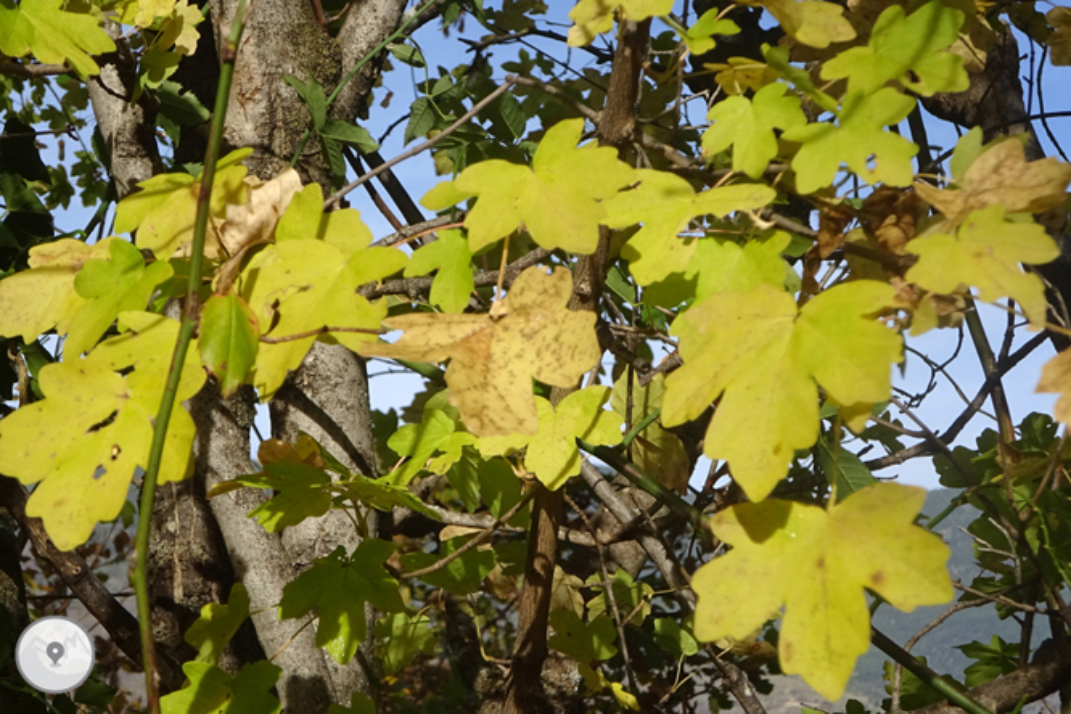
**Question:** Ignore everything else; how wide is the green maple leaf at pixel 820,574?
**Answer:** 7 centimetres

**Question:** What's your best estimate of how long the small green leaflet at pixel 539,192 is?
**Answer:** 6 centimetres

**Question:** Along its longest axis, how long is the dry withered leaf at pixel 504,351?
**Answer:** 7 centimetres

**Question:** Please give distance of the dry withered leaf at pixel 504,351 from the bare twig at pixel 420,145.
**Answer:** 8 centimetres

